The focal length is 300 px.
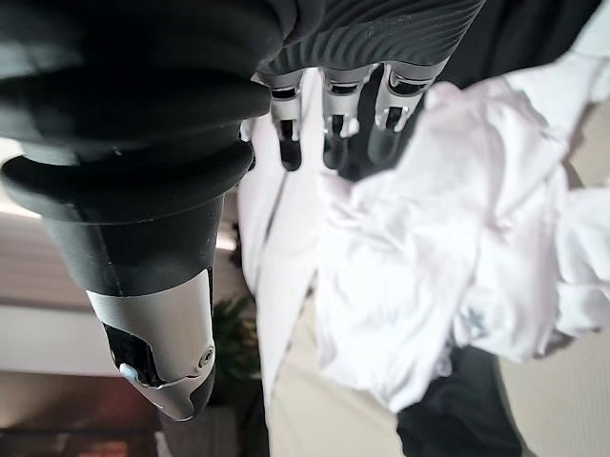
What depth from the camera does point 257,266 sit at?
990mm

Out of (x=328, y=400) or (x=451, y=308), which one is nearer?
(x=451, y=308)

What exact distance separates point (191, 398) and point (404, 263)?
274 millimetres

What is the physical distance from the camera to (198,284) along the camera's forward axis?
7.9cm

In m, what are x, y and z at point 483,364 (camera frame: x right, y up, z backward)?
(0.177, -0.116, -0.281)

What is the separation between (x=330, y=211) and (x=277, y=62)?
1.077 ft

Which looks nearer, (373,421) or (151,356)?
(151,356)

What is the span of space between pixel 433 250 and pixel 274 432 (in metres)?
0.599

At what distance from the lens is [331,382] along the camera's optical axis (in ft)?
1.591

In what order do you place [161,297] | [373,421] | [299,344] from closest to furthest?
[161,297], [373,421], [299,344]

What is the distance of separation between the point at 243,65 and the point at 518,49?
1.091ft

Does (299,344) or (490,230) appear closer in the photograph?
(490,230)

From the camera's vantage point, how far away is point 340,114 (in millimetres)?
146

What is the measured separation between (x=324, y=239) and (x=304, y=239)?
240mm

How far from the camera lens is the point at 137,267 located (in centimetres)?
6.6

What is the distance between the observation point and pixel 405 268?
32.3cm

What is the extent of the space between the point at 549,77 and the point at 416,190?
0.138 metres

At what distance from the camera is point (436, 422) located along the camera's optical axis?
0.997ft

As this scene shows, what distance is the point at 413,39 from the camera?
8.2 centimetres

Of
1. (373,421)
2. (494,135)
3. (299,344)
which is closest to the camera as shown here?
(494,135)

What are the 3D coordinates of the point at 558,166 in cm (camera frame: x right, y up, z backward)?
(22.0, 6.1, -25.1)

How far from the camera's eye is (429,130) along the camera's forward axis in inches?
11.49

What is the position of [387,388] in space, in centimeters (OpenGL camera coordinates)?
(11.2, -17.6, -35.6)
